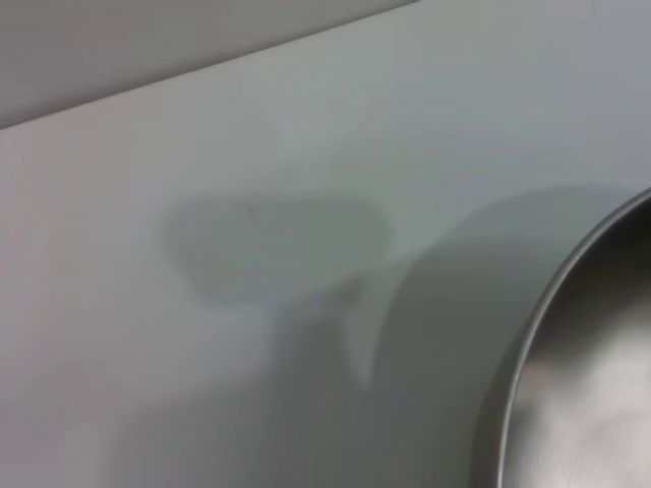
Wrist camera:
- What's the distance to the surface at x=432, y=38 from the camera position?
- Around 13.7 inches
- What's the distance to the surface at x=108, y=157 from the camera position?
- Around 12.5 inches
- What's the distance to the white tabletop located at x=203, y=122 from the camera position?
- Around 12.8 inches
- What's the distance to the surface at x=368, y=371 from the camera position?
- Around 10.9 inches
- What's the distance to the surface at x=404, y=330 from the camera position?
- Around 11.1 inches
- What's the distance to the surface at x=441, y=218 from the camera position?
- Around 12.0 inches
